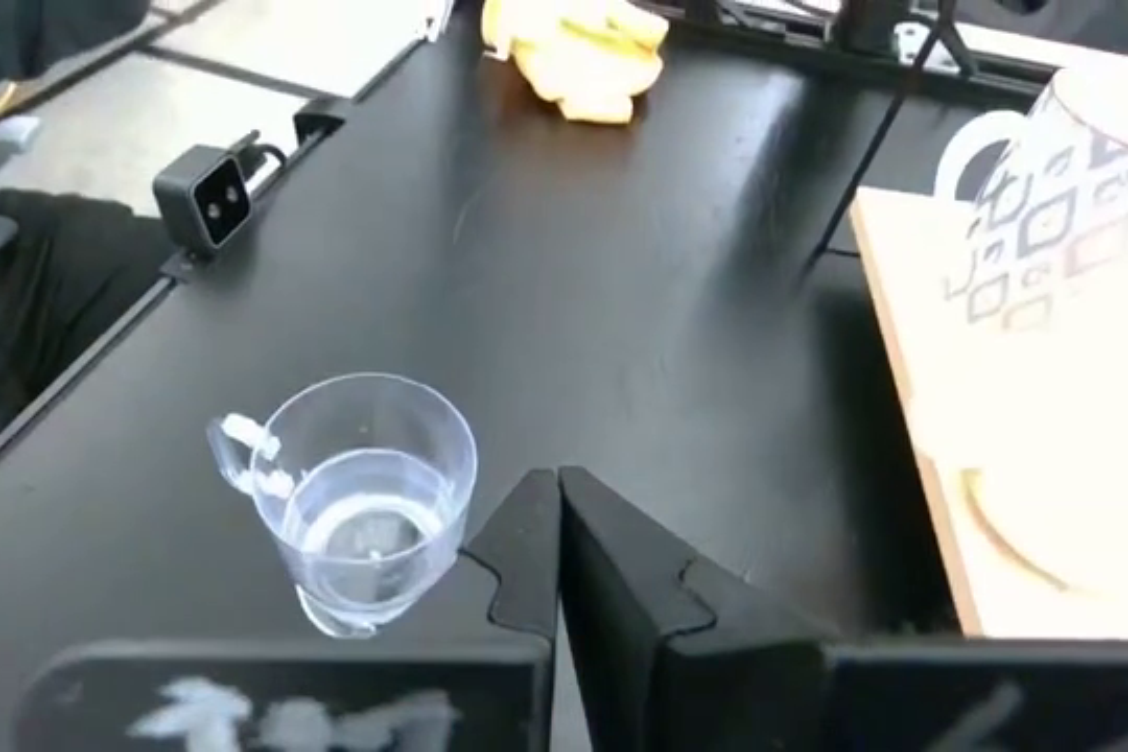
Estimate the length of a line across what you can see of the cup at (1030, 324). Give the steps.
Real size ≈ 18.3 cm
Endpoints: (1030, 111), (1030, 562)
Size in pixels = 562 − 111 = 451 px
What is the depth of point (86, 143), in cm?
172.7
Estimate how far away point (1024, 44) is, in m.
0.60
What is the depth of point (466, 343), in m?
0.36
